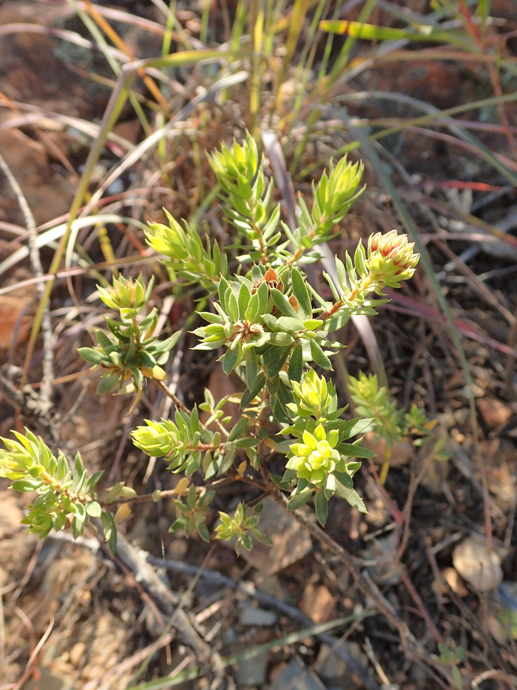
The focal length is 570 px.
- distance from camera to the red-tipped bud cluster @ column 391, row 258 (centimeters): 19
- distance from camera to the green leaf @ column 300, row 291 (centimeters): 19
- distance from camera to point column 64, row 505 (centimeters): 21
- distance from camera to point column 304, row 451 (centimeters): 18
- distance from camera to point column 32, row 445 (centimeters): 21
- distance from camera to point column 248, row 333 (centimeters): 19
